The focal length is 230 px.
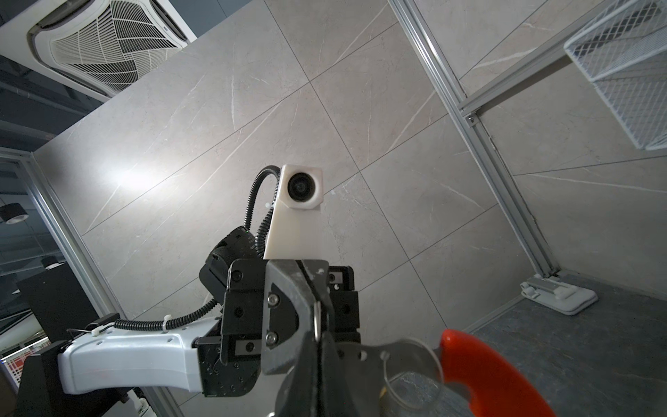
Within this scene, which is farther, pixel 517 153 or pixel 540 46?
pixel 517 153

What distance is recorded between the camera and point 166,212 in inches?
24.66

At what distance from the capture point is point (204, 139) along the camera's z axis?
619 millimetres

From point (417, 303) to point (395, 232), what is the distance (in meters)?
0.18

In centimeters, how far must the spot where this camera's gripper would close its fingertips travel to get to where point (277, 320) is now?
6.2

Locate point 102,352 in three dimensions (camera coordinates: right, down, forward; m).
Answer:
(-0.258, 0.160, 0.278)

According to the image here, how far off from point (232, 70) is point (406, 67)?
0.45 metres

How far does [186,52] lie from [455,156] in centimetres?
74.8

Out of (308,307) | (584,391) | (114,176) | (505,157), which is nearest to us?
(308,307)

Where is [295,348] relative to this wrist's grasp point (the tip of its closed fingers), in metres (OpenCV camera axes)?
(-0.011, 0.017, 0.027)

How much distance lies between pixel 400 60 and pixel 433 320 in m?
0.64

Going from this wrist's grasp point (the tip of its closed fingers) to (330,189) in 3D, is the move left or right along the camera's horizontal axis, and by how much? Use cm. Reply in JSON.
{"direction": "right", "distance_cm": 3.2}

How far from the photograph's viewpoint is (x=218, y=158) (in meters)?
0.62

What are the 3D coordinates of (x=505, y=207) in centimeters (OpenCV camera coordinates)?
(47.6, -0.3, 59.4)

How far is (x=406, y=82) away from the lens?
0.60 m

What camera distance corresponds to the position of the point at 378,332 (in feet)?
2.03

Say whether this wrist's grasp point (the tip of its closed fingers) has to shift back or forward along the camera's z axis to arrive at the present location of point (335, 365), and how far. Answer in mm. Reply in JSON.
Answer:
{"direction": "back", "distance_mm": 22}

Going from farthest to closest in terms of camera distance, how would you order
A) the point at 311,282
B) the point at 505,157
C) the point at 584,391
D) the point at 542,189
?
the point at 505,157, the point at 542,189, the point at 584,391, the point at 311,282

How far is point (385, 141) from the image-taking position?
0.61 meters

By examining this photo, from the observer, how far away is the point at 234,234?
252mm

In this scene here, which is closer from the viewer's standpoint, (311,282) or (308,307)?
(308,307)

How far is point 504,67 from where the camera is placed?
1.451ft

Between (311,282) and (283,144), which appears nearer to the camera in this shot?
(311,282)

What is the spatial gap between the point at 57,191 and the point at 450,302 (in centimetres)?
108.8

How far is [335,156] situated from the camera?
2.011ft

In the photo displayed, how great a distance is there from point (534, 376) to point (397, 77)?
25.04 inches

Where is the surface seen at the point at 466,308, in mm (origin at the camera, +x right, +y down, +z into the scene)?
(386, 244, 610)
